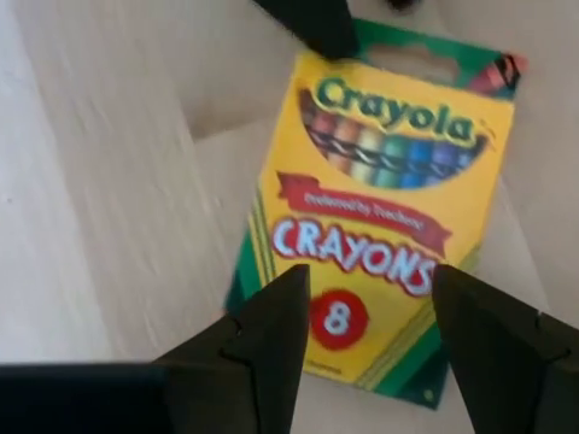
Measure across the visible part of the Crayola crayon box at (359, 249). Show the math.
Actual size ~ 11.9 cm
Edge pixels: (326, 376), (416, 34)
Apparent size = sqrt((416 - 326)**2 + (376 - 34)**2) = 354 px
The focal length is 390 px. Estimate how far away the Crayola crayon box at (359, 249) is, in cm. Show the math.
Distance from the camera = focal length * actual size / apparent size = 390 * 11.9 / 354 = 13.1 cm
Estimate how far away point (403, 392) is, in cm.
12.6
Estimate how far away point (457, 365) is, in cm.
9.1
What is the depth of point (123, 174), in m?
0.14
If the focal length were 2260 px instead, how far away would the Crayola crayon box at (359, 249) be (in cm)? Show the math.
Distance from the camera = focal length * actual size / apparent size = 2260 * 11.9 / 354 = 76.0 cm
